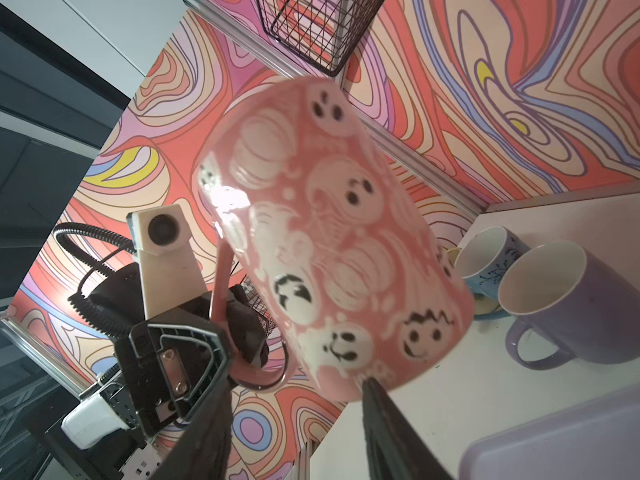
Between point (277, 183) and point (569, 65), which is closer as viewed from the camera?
point (277, 183)

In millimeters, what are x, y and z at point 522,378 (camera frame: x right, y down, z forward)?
(240, 155, 351)

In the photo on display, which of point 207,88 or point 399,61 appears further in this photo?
point 207,88

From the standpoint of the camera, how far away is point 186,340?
162mm

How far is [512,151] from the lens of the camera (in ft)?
1.693

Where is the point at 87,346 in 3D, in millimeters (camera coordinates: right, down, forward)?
(-680, 292, 717)

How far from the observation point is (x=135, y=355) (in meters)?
0.170

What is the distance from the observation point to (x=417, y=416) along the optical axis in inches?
17.97

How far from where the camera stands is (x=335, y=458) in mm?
579

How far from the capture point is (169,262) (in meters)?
0.196

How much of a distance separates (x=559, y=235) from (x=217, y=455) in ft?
1.758

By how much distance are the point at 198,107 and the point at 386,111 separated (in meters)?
0.500

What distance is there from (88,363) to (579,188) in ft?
3.937

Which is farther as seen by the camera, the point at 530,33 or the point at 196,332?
the point at 530,33

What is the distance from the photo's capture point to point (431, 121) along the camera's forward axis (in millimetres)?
591

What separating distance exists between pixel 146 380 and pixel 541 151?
1.995ft

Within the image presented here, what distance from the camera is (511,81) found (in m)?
0.409

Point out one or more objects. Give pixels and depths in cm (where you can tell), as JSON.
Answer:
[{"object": "blue-patterned mug", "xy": [488, 257]}, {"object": "purple mug", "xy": [571, 307], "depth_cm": 26.7}]
